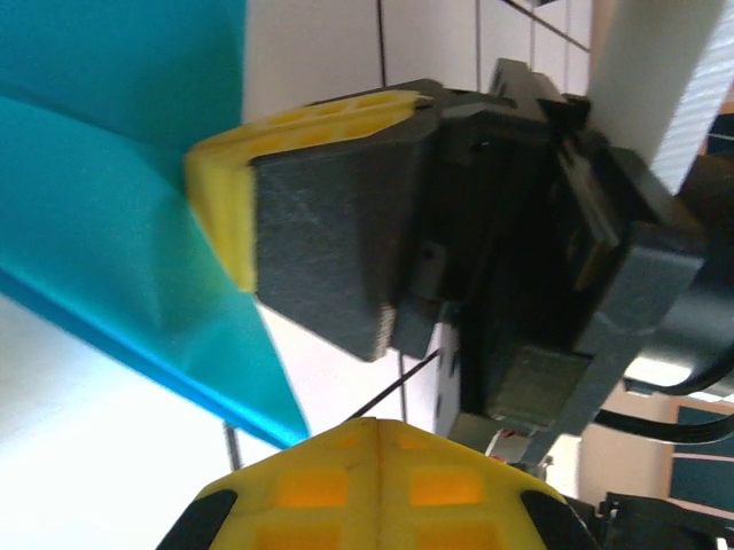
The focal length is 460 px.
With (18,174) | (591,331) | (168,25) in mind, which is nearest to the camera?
(591,331)

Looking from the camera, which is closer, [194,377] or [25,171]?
[25,171]

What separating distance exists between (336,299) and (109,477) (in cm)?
7.6

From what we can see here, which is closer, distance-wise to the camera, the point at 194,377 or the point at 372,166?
the point at 372,166

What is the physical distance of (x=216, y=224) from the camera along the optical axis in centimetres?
11.1

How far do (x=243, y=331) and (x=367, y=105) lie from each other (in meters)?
0.076

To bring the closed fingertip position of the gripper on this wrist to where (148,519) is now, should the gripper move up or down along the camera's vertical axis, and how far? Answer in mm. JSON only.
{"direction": "down", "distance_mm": 33}

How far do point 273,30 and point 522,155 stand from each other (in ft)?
0.329

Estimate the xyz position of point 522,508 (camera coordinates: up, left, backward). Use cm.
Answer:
(-3.1, -2.1, -6.0)

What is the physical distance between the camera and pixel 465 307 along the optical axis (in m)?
0.107

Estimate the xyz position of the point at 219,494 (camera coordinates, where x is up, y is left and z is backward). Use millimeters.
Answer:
(-30, 20, -63)

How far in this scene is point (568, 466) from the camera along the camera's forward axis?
612mm

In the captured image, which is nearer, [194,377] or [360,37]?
[194,377]

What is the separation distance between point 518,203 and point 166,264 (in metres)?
0.090

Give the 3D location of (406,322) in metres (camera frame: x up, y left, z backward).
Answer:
(-0.011, -0.010, -0.113)

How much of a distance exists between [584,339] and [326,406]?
5.16 inches

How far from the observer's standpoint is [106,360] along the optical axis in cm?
11.3

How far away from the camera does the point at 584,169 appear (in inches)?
3.20

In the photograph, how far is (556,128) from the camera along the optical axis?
3.94 inches

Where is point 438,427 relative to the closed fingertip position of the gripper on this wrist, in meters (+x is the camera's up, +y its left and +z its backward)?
(-0.001, -0.016, -0.011)

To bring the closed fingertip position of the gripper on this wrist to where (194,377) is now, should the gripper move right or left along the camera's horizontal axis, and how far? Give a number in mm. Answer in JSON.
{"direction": "left", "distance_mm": 49}

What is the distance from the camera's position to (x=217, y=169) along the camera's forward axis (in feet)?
0.332

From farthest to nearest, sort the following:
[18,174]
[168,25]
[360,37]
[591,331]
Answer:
[360,37] > [168,25] > [18,174] > [591,331]

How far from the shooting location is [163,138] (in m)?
0.118

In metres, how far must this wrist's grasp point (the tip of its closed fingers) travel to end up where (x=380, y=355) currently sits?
0.028

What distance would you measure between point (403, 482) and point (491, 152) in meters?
0.060

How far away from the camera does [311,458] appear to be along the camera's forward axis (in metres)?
0.073
